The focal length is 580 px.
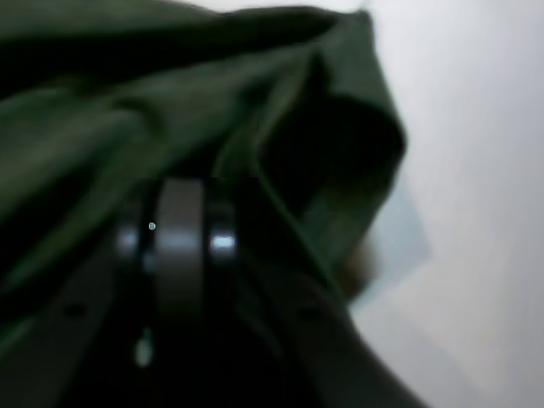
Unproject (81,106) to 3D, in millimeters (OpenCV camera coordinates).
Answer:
(-43, -22, 129)

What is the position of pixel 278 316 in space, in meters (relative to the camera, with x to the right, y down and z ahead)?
(0.001, 0.017, 0.084)

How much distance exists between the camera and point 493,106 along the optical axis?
13.8 centimetres

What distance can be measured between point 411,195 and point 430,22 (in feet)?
0.141

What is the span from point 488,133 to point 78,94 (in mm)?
91

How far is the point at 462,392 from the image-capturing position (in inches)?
4.64

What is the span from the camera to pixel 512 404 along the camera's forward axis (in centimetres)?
11.7

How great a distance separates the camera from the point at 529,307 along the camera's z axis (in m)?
0.123

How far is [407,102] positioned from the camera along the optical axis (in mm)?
138

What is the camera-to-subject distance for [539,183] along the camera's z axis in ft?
0.433

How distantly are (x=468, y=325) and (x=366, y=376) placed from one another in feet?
0.190

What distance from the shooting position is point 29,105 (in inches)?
4.99

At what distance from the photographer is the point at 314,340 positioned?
3.09 inches

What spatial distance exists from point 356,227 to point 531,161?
42 mm

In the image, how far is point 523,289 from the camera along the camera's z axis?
124 mm

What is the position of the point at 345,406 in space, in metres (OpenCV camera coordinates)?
(0.008, 0.023, 0.066)
